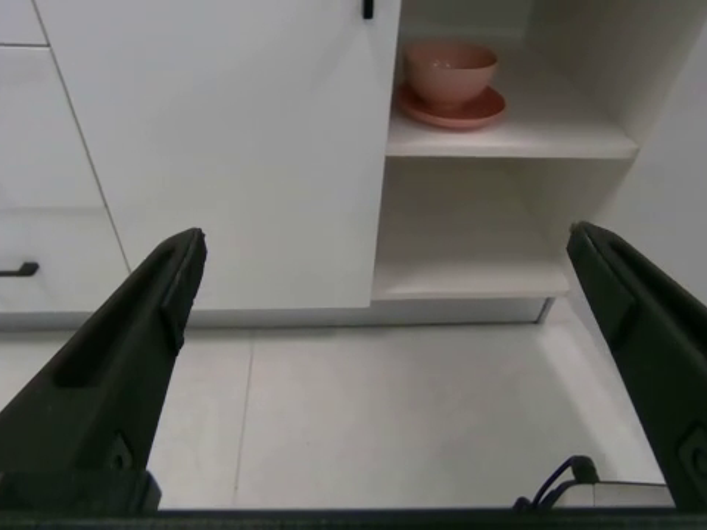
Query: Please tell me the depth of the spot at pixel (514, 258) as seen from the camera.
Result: 92.2 centimeters from the camera.
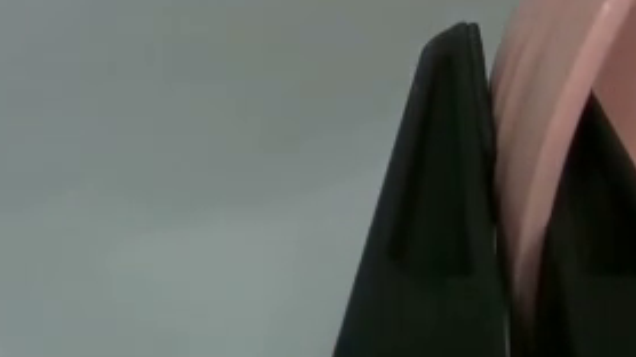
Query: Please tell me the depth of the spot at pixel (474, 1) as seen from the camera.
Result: 22.9 centimeters from the camera.
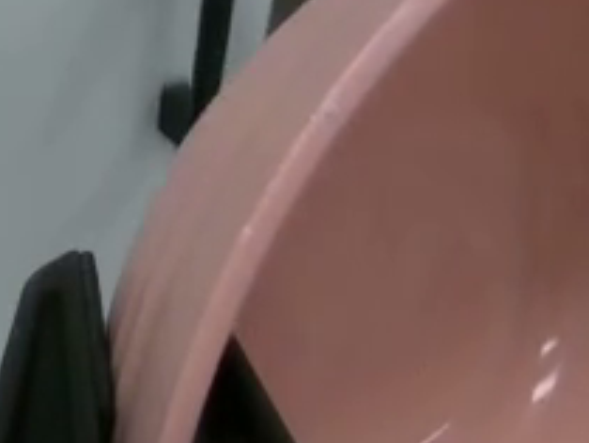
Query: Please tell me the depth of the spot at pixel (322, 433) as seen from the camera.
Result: 17.3 centimeters from the camera.
